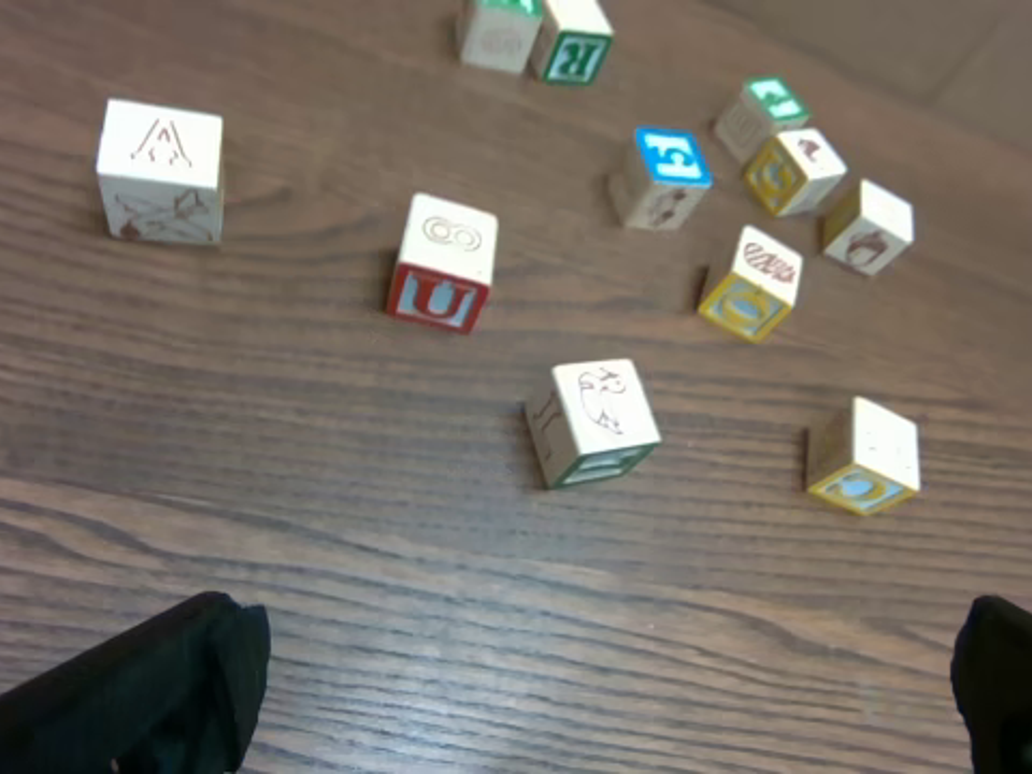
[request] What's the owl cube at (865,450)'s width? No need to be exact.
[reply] I'd estimate 4 cm.
